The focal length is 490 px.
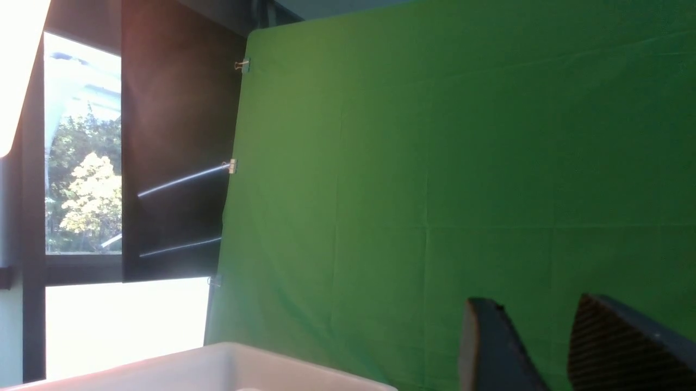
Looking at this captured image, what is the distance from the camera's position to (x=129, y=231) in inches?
46.39

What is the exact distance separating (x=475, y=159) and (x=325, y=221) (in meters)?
0.309

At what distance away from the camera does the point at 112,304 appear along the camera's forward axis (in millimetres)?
1992

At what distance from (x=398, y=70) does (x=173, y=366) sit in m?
0.655

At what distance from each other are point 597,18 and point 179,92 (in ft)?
3.189

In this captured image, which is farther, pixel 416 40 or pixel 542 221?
pixel 416 40

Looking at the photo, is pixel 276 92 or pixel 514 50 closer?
pixel 514 50

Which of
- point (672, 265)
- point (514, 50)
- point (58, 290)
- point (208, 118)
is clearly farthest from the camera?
point (58, 290)

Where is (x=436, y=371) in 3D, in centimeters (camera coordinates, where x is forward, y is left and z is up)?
(77.5, -12.3, -26.3)

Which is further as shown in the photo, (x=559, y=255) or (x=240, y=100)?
(x=240, y=100)

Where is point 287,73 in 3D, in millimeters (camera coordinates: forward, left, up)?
(1057, 152, 281)

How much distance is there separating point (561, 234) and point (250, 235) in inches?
24.44

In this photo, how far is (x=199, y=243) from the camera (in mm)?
1304

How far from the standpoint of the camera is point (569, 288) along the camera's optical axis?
2.275 feet

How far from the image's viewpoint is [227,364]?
0.959 m

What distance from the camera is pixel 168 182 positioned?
124.3 cm

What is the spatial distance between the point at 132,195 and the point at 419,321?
77.4 centimetres

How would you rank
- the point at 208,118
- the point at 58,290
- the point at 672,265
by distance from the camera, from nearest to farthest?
1. the point at 672,265
2. the point at 208,118
3. the point at 58,290

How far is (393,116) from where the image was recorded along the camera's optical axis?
893 mm

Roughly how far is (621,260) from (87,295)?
6.226 feet

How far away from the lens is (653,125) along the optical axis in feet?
2.196

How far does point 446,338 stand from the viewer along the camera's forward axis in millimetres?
774

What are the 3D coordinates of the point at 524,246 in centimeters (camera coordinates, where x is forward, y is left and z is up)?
(73.6, -24.7, -6.2)
